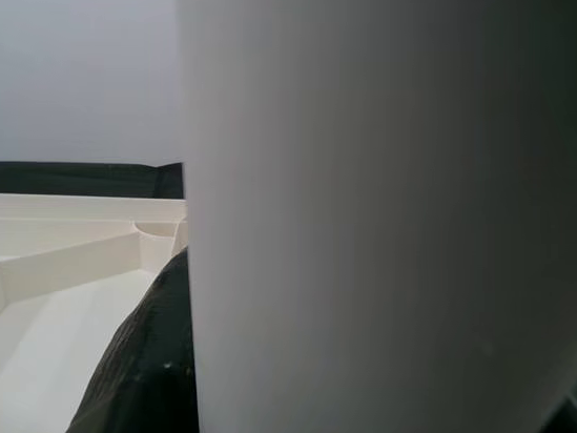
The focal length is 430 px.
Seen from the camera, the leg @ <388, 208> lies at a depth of 5 centimetres.
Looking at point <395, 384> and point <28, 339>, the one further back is point <28, 339>.
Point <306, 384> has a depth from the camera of 6 centimetres.
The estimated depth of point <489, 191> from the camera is 5 centimetres.
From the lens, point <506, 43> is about 5 centimetres away.
